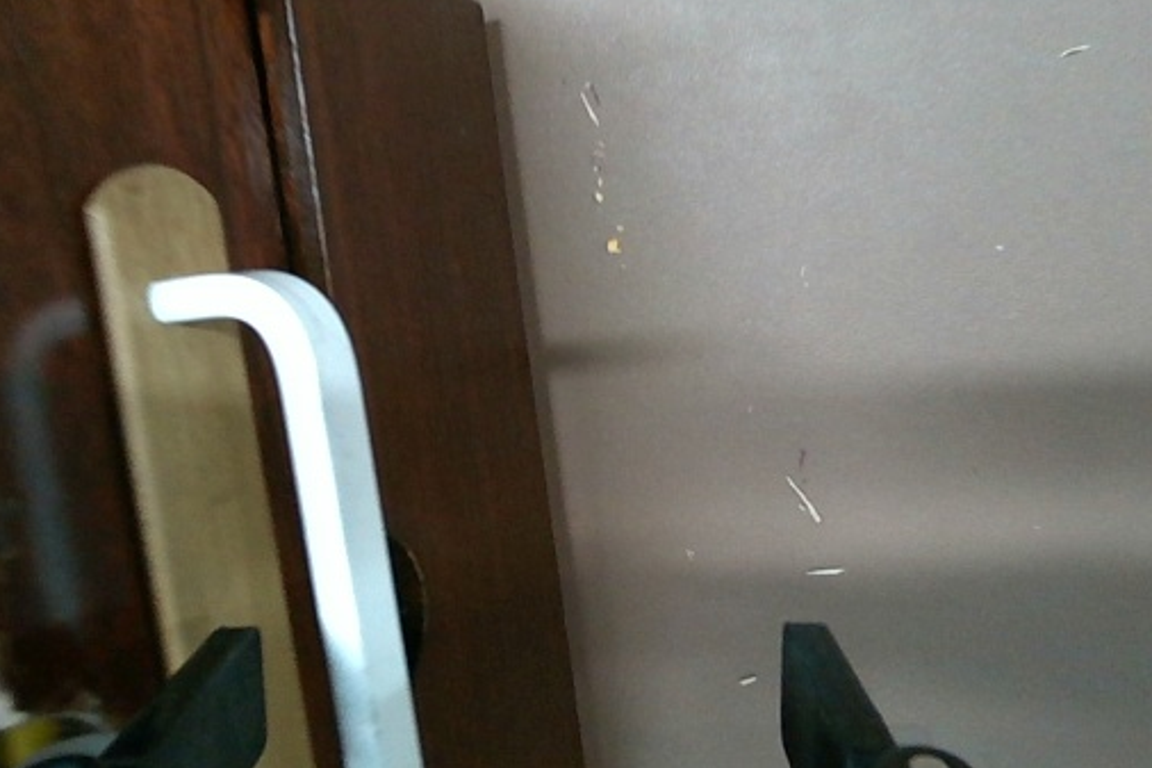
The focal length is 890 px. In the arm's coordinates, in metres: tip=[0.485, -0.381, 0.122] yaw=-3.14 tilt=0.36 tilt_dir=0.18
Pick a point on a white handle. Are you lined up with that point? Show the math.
White handle: pixel (333, 511)
Going straight down, the gripper lands at: (689, 443)
Gap right in the image ≈ -0.025 m
Gap up in the image ≈ 0.032 m (as if seen from straight overhead; perspective puts the point's pixel below the landing spot)
Image right, in the arm's axes = (cos(yaw), sin(yaw)) = (cos(-3.14), sin(-3.14)) = (-1.000, -0.002)
Image up, in the arm's axes = (-sin(yaw), cos(yaw)) = (0.002, -1.000)
Move = gap right × image right + gap up × image up = -0.025 × (-1.000, -0.002) + 0.032 × (0.002, -1.000) = (0.025, -0.032) m
New position = tip + move = (0.485, -0.381) + (0.025, -0.032) = (0.510, -0.413) m
Length of the move = √(0.025² + (-0.032)²) = 0.041 m
Lined up (within 0.02 m)? 0.041 ≥ 0.02, so no
